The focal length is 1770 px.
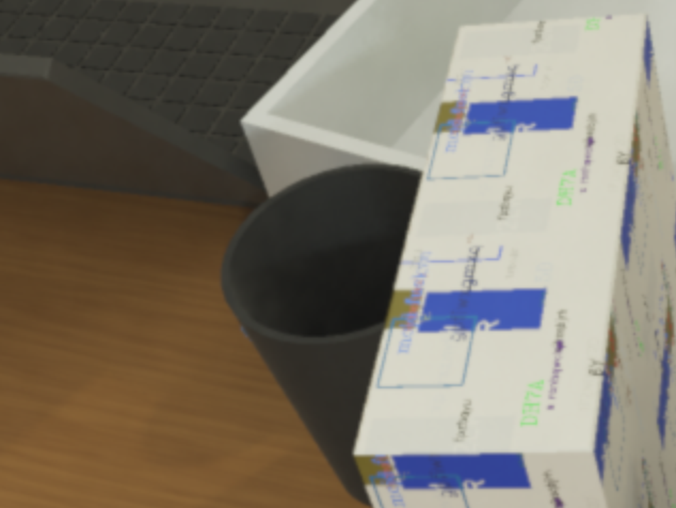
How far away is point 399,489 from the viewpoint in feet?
1.411

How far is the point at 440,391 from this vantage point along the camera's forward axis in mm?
430

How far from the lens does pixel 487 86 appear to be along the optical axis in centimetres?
51.0

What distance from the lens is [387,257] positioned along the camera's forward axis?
2.166 ft
